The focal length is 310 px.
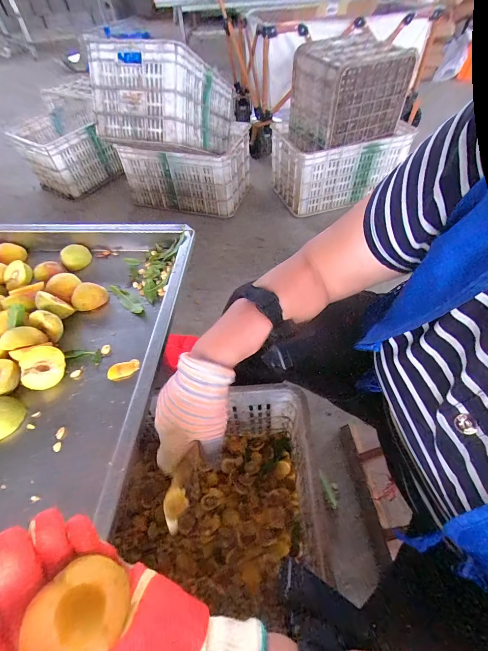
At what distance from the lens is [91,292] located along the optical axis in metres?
0.556

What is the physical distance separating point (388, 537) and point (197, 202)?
137.5cm

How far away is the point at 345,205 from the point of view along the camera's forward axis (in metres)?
1.455

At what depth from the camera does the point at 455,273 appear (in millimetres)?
222

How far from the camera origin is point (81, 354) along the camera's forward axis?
496mm

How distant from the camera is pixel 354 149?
1243mm

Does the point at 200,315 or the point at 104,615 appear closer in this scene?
the point at 104,615

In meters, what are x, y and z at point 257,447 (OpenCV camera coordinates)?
(0.032, 0.286, 0.716)

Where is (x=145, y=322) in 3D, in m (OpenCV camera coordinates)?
(-0.172, -0.005, 0.533)

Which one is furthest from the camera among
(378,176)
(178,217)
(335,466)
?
(178,217)

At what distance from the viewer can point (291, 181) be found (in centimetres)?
135.1

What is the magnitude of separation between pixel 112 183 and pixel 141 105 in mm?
723

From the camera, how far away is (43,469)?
399 millimetres

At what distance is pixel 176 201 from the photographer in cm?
154.3

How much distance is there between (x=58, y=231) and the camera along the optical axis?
0.644 m

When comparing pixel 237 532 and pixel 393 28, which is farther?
pixel 393 28

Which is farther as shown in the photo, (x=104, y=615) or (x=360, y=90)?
(x=360, y=90)

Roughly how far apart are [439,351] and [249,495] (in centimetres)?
52.8

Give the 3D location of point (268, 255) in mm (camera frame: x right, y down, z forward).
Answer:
(111, -323, 1400)

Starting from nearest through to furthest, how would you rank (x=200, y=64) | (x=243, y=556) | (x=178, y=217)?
1. (x=243, y=556)
2. (x=200, y=64)
3. (x=178, y=217)

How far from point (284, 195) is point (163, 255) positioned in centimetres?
105.3

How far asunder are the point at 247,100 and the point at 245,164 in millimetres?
874

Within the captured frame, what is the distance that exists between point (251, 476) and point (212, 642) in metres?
0.480
